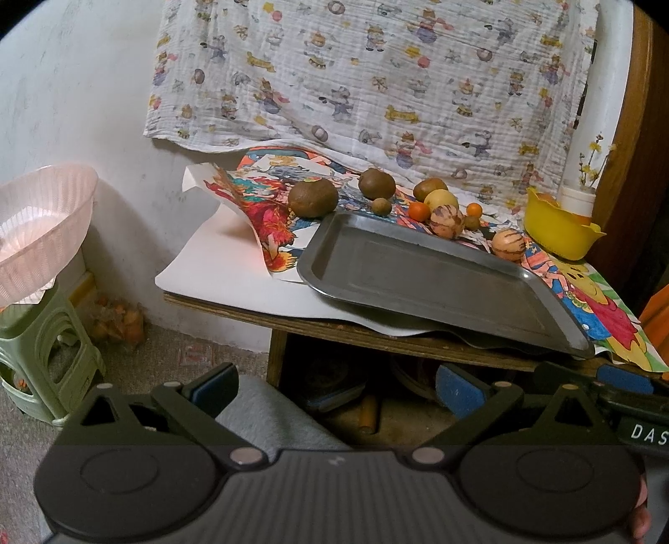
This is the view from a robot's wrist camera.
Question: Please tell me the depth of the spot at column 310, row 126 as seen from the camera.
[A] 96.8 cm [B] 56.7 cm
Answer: [B] 56.7 cm

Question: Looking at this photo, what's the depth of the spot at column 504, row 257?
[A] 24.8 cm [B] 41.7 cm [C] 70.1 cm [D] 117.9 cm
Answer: [B] 41.7 cm

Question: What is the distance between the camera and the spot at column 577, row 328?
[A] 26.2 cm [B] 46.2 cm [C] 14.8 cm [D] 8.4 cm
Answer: [A] 26.2 cm

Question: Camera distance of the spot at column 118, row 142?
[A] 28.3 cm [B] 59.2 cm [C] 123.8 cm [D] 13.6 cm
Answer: [B] 59.2 cm

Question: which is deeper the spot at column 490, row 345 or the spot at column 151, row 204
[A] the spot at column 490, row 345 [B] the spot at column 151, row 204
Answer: [B] the spot at column 151, row 204

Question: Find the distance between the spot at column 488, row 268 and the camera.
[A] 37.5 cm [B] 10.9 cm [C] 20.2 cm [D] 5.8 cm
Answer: [A] 37.5 cm

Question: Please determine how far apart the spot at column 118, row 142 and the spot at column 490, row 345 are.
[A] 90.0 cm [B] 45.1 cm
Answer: [A] 90.0 cm

